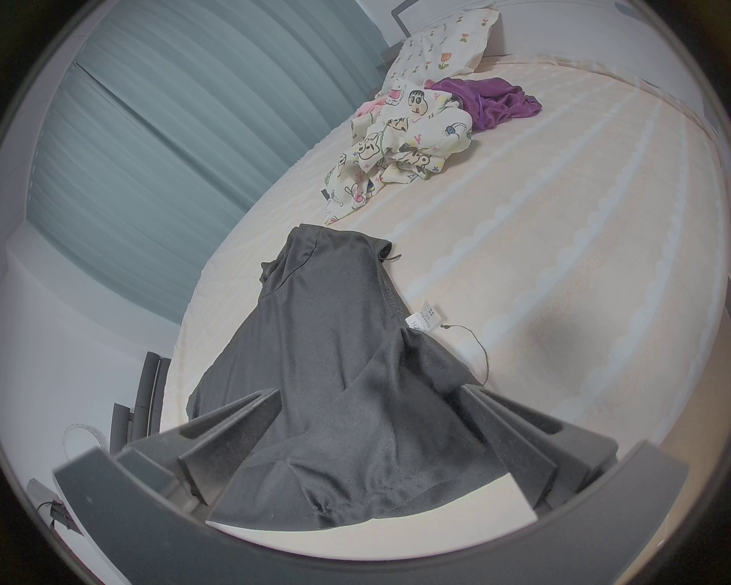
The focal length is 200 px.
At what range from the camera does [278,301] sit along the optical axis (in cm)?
30.2

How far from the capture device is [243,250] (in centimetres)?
63.2

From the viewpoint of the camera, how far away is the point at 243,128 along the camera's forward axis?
991mm

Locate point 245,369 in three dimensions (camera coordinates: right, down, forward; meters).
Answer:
(-0.191, 0.123, 0.275)

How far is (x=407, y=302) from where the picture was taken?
7.26 inches

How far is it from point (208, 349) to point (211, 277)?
0.547 meters

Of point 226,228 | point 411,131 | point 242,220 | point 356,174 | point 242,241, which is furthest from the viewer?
point 226,228

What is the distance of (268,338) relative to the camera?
0.274 m

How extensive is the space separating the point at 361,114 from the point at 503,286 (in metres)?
0.443

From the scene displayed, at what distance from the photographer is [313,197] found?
18.08 inches

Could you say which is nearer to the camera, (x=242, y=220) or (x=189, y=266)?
(x=242, y=220)

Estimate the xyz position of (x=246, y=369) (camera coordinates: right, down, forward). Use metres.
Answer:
(-0.187, 0.122, 0.271)

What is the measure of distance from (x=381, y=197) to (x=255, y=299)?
310mm

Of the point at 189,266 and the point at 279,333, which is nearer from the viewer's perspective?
the point at 279,333

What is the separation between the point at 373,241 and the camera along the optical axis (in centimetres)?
22.2

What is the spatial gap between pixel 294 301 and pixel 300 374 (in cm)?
11.2

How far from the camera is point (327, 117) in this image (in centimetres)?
113.4

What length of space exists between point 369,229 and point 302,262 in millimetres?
122

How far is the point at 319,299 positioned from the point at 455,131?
0.274 meters

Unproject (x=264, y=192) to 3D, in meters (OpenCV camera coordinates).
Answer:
(-0.796, -0.789, 1.353)

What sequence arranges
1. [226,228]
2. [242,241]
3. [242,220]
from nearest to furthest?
[242,241] → [242,220] → [226,228]

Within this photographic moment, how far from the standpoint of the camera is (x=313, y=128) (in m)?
1.161

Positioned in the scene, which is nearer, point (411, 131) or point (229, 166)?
point (411, 131)
